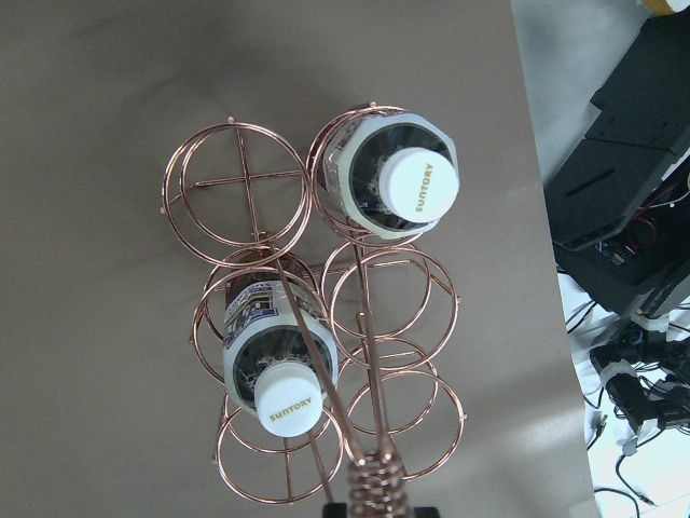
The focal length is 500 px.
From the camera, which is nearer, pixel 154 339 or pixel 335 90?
pixel 335 90

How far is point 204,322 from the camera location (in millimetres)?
438

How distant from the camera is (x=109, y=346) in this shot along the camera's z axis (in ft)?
1.422

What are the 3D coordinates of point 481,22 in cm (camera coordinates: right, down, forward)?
(10.8, -19.1, 39.9)

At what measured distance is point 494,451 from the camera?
1.768ft

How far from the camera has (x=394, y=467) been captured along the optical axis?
0.191 m

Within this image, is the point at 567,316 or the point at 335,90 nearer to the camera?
the point at 335,90

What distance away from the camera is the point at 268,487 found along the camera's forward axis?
1.664 ft

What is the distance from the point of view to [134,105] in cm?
37.7

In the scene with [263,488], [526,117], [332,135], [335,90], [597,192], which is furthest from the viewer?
[263,488]

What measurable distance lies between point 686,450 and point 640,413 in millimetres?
265

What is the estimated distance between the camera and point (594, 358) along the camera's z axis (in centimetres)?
63.1

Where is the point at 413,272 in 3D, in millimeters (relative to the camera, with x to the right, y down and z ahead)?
(62, 10, 457)

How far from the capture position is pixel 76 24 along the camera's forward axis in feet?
1.163

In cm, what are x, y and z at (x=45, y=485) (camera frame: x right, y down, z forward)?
(-28.0, 20.8, 46.5)

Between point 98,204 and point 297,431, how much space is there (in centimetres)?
25.9

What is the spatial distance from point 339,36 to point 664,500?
0.803 metres

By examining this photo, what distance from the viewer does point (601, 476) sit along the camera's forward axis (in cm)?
70.9

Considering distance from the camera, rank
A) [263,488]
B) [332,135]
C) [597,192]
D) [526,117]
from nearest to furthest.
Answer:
[332,135], [526,117], [597,192], [263,488]

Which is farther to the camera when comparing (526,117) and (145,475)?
(145,475)

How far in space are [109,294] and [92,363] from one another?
67mm

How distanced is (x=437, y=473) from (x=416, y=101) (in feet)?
1.245

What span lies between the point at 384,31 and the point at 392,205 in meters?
0.213
